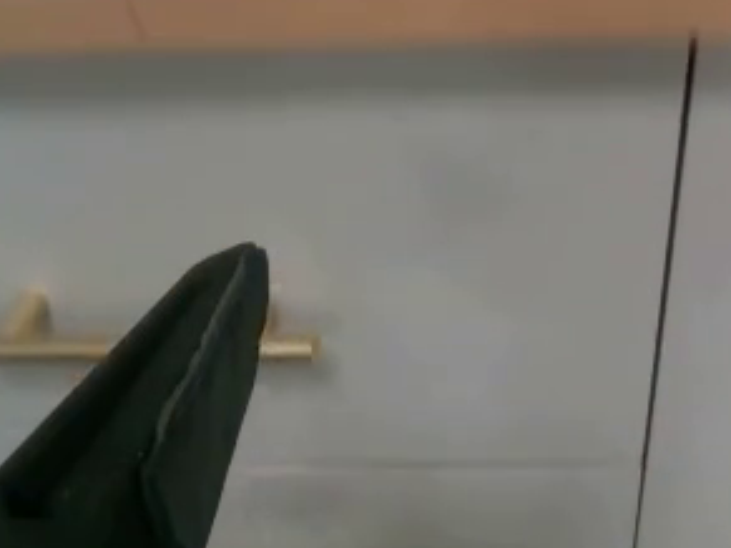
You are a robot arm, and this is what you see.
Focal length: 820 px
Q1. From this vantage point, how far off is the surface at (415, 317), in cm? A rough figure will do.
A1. 32 centimeters.

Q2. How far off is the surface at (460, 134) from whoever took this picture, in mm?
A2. Around 257 millimeters.

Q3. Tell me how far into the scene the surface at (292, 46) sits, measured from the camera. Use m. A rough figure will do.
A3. The surface at (292, 46) sits about 0.22 meters away.

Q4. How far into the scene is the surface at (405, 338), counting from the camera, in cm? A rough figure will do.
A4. Looks like 33 centimeters.

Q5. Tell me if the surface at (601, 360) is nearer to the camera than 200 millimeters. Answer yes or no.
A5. No

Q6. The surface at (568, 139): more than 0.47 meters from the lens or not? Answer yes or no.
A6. No

